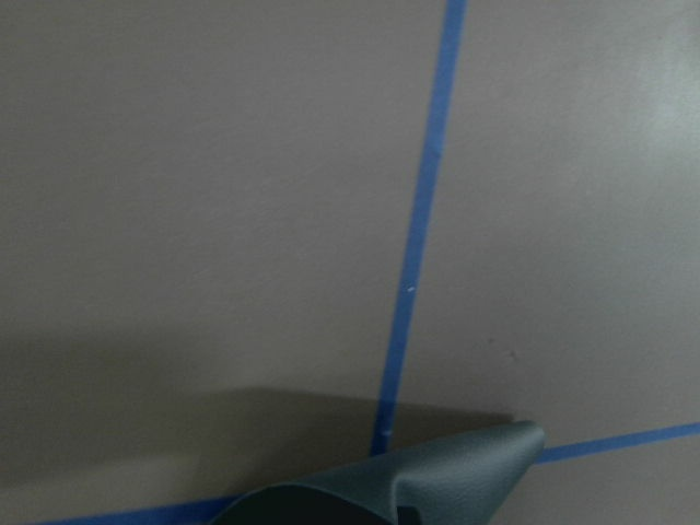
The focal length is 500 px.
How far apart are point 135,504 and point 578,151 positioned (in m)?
0.267

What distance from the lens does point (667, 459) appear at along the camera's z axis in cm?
40.1

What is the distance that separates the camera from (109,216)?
0.168 m

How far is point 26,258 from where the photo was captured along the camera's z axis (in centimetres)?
16.0

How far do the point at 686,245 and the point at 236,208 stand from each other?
0.318 metres

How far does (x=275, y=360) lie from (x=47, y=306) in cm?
8.3

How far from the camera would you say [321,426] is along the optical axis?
0.744ft

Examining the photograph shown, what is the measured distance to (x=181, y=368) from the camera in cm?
19.0

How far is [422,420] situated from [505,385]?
0.059 m

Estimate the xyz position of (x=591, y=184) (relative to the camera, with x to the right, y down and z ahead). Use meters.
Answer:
(0.135, -0.043, 0.282)

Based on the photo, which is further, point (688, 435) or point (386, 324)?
point (688, 435)

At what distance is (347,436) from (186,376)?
8.5cm

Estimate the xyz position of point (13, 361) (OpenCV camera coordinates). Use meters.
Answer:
(-0.110, 0.033, 0.164)

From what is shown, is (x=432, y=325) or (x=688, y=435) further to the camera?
(x=688, y=435)

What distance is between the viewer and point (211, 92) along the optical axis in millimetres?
174

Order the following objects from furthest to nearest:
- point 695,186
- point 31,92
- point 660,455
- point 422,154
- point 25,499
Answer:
point 660,455 > point 695,186 > point 422,154 > point 25,499 > point 31,92

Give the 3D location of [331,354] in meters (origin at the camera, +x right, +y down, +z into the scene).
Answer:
(-0.008, 0.040, 0.217)

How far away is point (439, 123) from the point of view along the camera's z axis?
8.66 inches

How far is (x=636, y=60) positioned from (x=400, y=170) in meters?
0.169

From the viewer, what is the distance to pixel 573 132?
266mm

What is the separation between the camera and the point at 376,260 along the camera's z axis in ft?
0.717

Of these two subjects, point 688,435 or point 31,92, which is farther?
point 688,435

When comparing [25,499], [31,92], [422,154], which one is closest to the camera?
[31,92]
